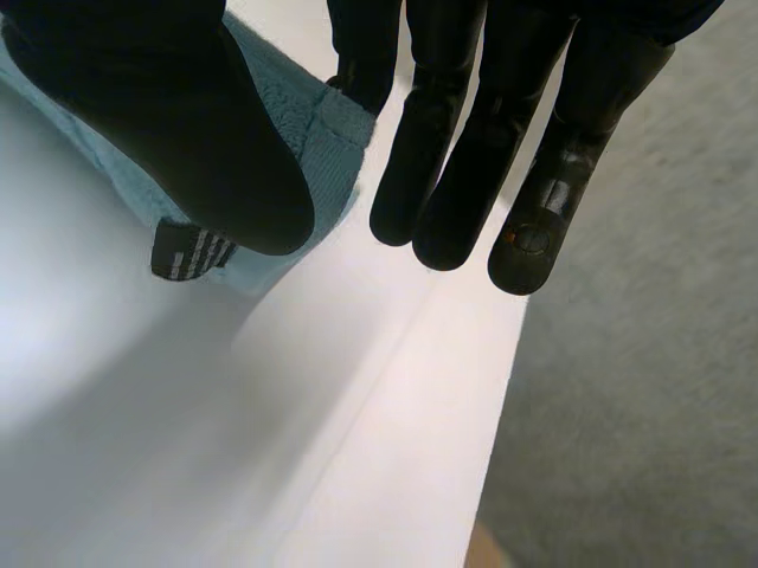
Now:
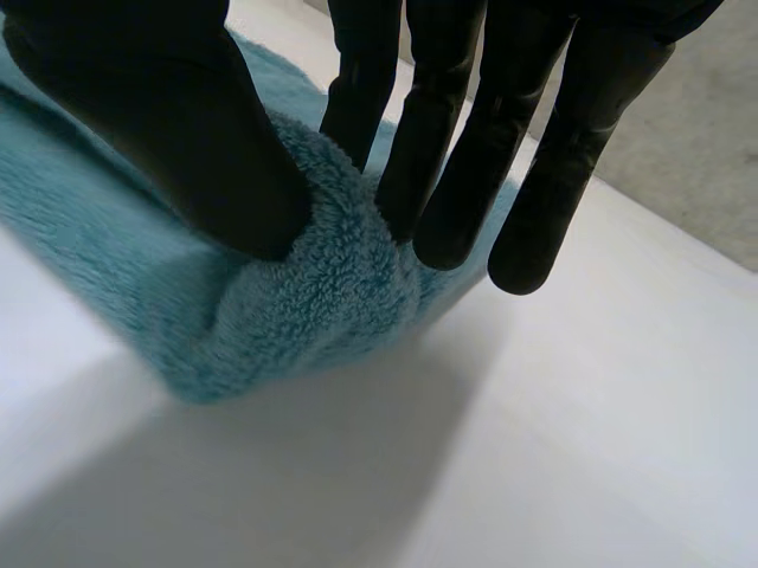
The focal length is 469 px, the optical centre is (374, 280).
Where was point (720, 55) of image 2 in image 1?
out of view
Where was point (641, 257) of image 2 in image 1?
[384, 144]
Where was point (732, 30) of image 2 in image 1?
out of view
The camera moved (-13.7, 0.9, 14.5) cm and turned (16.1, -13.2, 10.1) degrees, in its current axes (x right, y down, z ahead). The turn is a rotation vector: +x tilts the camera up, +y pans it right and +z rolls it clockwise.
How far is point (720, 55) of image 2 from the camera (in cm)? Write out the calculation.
Match in image 1: out of view, so can't triangulate
Estimated depth ~ 52.1 cm
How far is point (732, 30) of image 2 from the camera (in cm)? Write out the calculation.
Match in image 1: out of view, so can't triangulate
Estimated depth ~ 50.9 cm
